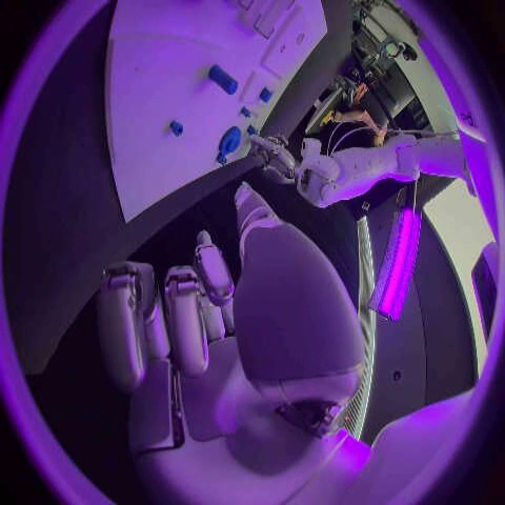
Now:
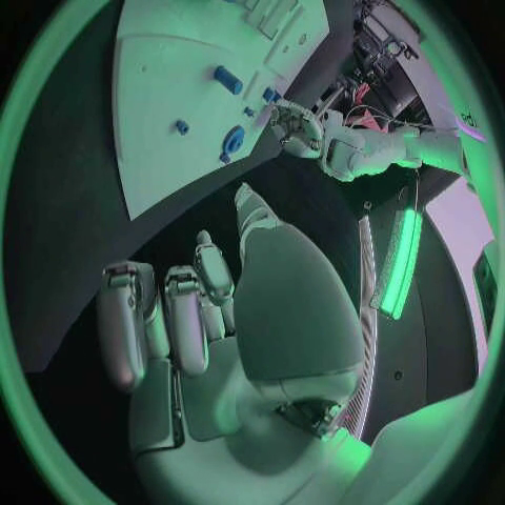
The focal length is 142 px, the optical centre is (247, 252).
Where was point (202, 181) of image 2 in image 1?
[199, 182]
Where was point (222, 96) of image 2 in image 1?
[217, 96]
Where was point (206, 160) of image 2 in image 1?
[203, 161]
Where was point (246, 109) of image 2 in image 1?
[243, 110]
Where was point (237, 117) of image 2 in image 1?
[233, 117]
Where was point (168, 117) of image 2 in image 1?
[163, 118]
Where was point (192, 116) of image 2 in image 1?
[186, 116]
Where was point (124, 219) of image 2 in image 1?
[119, 220]
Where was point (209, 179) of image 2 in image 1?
[206, 180]
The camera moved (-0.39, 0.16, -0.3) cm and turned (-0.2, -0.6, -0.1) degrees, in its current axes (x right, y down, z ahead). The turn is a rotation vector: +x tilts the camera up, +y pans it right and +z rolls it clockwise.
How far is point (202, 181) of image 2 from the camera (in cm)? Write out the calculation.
Same point in image 1: (199, 182)
Lens distortion: too large to triangulate
Depth ≈ 33.3 cm
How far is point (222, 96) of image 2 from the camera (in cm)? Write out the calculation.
Same point in image 1: (217, 96)
Lens distortion: too large to triangulate
Depth ≈ 15.9 cm
